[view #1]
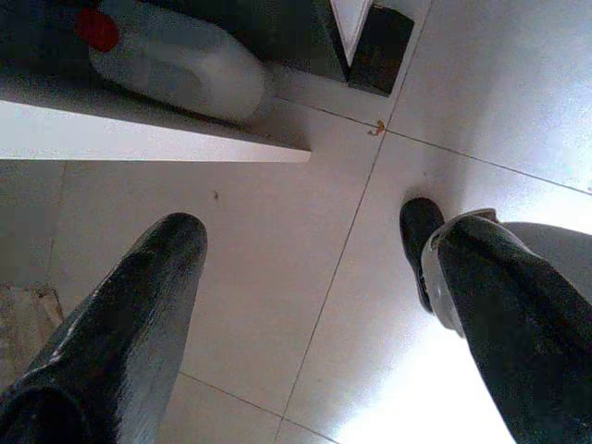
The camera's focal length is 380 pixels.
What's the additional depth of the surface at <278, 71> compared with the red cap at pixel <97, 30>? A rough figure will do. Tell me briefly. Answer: 8 inches behind.
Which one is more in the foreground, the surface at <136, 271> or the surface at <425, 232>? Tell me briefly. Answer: The surface at <136, 271>, I think.
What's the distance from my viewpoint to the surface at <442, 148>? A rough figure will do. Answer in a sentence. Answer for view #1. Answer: It's about 24 inches away.
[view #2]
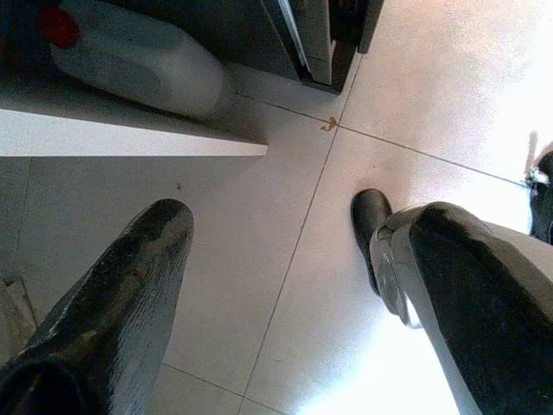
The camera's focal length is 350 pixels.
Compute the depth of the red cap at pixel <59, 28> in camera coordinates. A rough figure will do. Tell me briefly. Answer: About 16 inches.
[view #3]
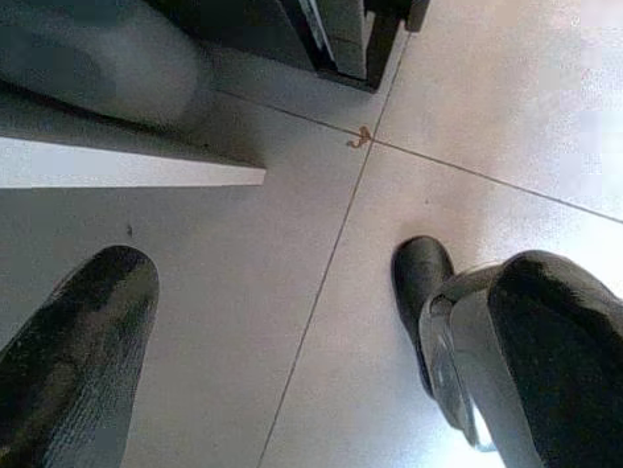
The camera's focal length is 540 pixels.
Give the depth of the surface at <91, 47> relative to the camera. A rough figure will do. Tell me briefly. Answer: 17 inches, roughly.
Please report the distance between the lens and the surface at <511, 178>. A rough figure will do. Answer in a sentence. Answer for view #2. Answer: It's roughly 23 inches from the lens.
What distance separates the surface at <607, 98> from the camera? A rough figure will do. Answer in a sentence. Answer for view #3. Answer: The surface at <607, 98> sits about 24 inches away.
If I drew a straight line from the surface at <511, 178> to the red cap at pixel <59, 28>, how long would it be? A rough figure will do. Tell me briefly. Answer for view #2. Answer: About 27 inches apart.
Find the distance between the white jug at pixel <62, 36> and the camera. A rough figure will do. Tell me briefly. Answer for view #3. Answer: Roughly 17 inches.
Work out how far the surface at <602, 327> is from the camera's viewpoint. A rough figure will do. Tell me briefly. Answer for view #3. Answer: Approximately 3 inches.
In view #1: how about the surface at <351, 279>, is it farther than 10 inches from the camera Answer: Yes.
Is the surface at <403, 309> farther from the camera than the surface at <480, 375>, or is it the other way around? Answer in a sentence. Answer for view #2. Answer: The farther one is the surface at <403, 309>.
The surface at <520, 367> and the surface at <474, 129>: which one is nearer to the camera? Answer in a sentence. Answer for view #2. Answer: The surface at <520, 367> is nearer the lens.
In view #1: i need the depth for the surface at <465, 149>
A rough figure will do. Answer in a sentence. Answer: That's 24 inches.
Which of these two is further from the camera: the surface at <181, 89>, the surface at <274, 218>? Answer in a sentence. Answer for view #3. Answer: The surface at <274, 218> is deeper.
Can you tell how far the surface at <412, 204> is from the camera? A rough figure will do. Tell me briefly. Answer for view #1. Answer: Around 24 inches.
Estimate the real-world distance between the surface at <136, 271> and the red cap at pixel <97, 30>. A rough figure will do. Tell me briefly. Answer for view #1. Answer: 18 inches or so.
